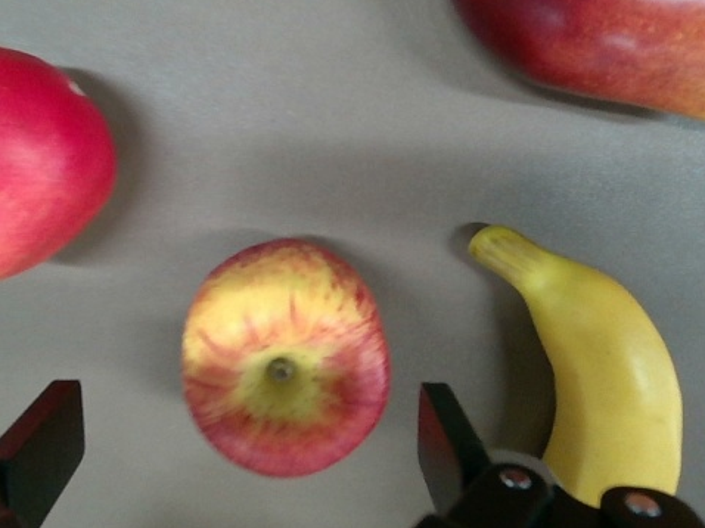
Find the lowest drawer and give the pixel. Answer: No lowest drawer in view.
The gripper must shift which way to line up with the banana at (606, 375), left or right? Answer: Right.
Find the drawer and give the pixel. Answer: No drawer in this image.
